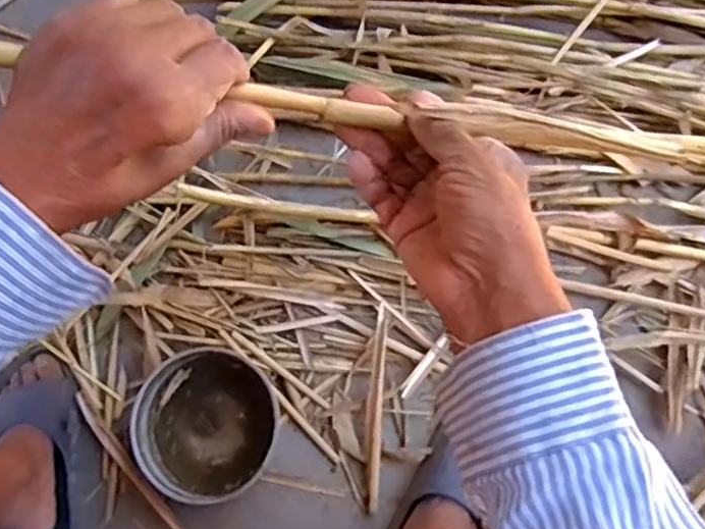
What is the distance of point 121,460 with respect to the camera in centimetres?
78.7

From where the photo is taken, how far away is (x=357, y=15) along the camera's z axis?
2.860 feet

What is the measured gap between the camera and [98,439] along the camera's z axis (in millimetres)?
797

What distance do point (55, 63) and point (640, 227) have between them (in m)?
0.739

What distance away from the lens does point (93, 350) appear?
0.820 meters

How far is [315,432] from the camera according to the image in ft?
2.643

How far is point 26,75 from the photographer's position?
278mm

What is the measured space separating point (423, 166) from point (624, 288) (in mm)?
551

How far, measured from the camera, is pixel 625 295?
0.855 meters

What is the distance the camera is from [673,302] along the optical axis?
85.7 cm

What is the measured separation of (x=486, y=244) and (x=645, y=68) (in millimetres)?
699

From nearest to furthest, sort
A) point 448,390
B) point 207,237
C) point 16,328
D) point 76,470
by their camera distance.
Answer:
1. point 16,328
2. point 448,390
3. point 76,470
4. point 207,237

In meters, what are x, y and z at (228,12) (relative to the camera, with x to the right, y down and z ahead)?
(-0.163, -0.332, 0.851)

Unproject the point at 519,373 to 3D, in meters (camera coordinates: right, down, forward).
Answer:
(0.076, 0.049, 0.321)

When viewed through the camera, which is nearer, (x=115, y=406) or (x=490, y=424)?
(x=490, y=424)

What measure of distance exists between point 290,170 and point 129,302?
264mm

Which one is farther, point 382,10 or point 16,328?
point 382,10

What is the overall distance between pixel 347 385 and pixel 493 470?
503 millimetres

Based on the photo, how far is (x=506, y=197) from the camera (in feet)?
1.092

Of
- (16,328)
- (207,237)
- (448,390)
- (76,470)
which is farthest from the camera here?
(207,237)

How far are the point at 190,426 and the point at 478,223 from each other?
57.9cm

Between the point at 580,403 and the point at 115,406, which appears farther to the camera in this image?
the point at 115,406

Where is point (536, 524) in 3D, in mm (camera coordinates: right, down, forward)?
(78, 111, 307)
